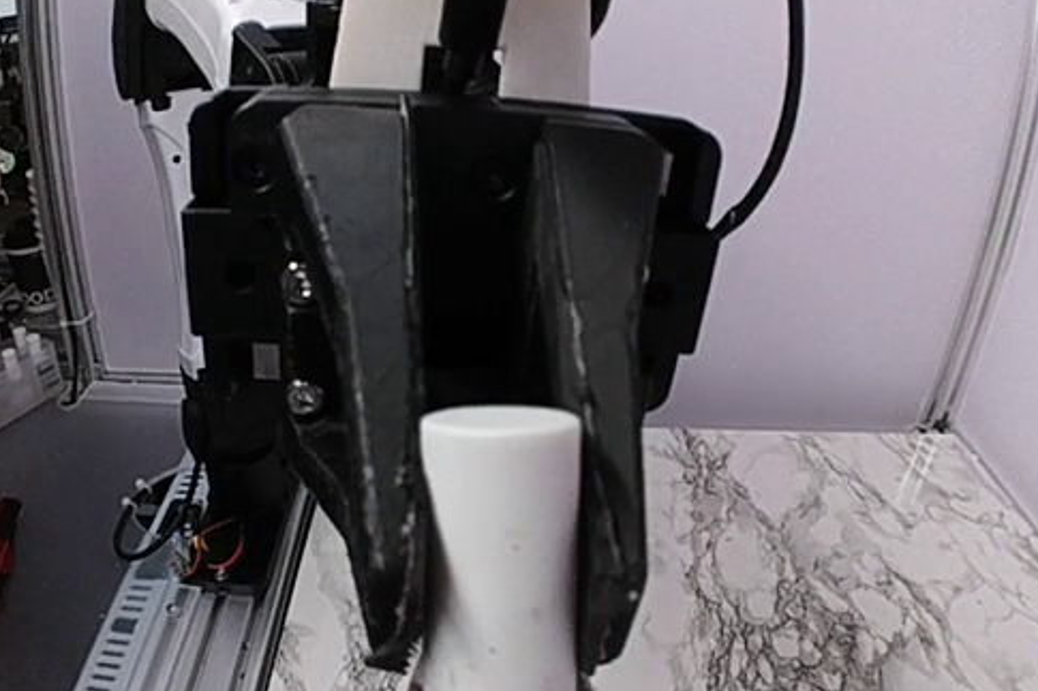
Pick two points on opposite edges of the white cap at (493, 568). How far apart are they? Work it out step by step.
Actual size ≈ 1.4 cm
Endpoints: (432, 568), (575, 569)
Apparent size = √((575 − 432)² + (569 − 568)²) = 143 px
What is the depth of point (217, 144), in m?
0.120
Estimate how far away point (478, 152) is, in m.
0.117
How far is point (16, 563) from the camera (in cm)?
50.6
